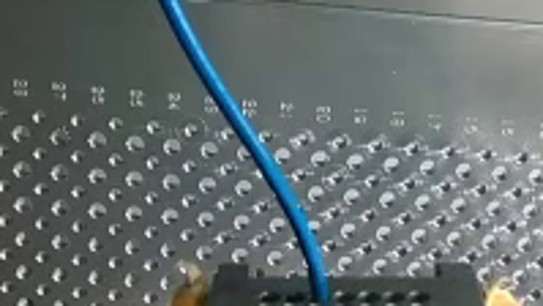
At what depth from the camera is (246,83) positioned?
43.8 centimetres

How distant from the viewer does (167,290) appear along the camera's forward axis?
1.543ft

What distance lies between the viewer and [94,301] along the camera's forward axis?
0.475 meters

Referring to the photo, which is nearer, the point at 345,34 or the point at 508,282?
the point at 345,34

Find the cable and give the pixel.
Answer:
(216,83)

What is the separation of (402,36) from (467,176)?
85 mm

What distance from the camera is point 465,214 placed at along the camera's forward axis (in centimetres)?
44.9

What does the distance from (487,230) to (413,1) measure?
13.3cm

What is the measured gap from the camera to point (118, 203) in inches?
18.09

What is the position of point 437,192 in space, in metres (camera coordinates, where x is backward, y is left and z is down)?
(-0.447, -0.092, 0.022)

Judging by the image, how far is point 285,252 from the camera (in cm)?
46.2

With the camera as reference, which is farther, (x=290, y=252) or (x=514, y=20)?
(x=290, y=252)

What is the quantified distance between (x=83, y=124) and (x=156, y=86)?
4.6 cm

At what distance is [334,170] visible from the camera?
448mm

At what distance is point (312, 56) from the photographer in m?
0.432

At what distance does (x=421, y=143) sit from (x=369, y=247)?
0.067 metres

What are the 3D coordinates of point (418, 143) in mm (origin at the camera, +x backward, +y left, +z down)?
(-441, -80, -5)
